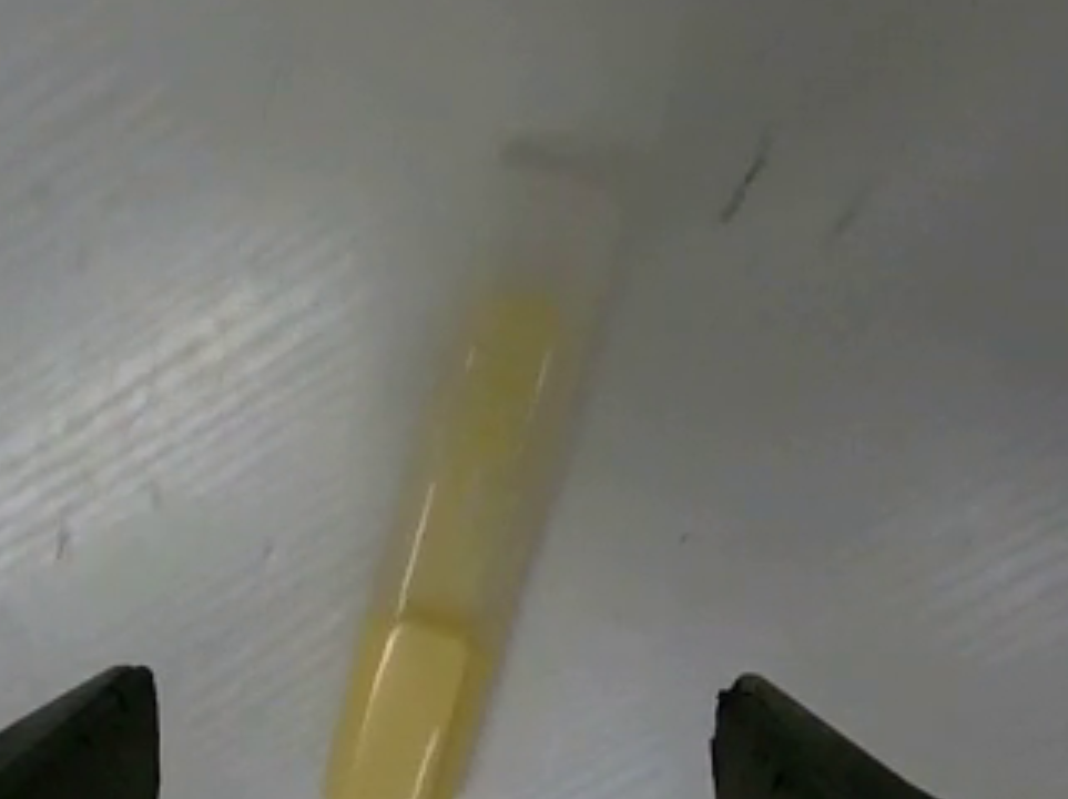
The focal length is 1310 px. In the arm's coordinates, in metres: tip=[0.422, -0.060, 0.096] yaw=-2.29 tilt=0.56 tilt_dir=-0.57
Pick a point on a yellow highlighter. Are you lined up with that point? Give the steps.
Yellow highlighter: at (470, 521)
Where the gripper would land: (488, 518)
Error right in the picture ≈ -0.004 m
Error up in the picture ≈ 0.000 m
Picture right, in the arm's axes = (cos(yaw), sin(yaw)) = (cos(-2.29), sin(-2.29)) = (-0.659, -0.752)
Picture up, in the arm's axes = (-sin(yaw), cos(yaw)) = (0.752, -0.659)
Move = error right × picture right + error up × picture up = -0.004 × (-0.659, -0.752) + 0.000 × (0.752, -0.659) = (0.003, 0.003) m
Goal = tip + move = (0.422, -0.060) + (0.003, 0.003) = (0.425, -0.057) m
Length of the move = √(0.003² + 0.003²) = 0.004 m
Lined up (within 0.02 m)? 0.004 < 0.02, so yes
